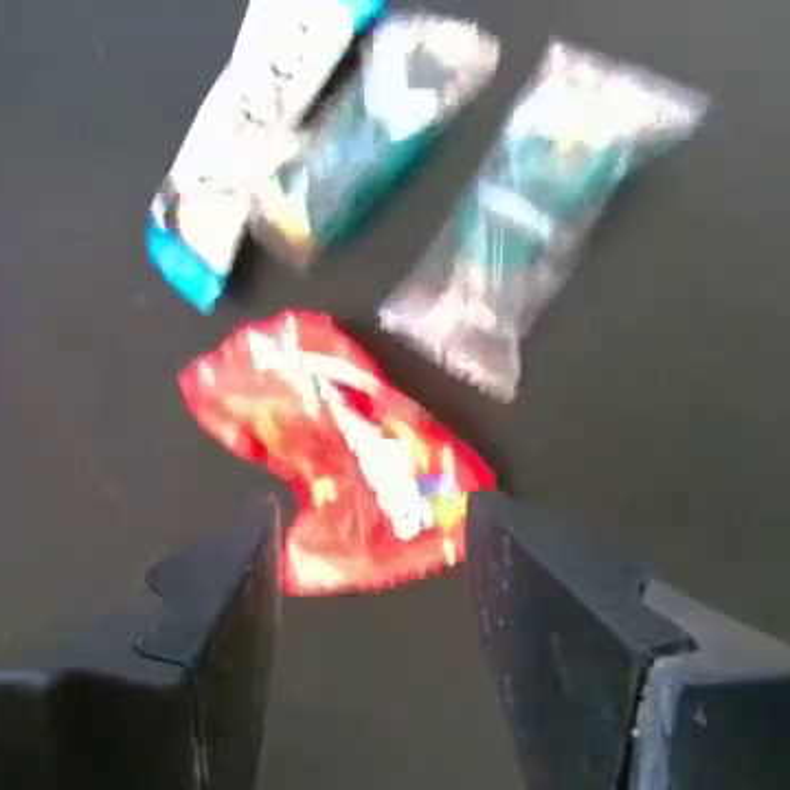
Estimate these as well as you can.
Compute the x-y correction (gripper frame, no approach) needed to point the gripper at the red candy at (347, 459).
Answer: Left by 0.3 centimeters / down by 2.2 centimeters
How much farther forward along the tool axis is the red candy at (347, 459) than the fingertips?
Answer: 6.5 centimeters
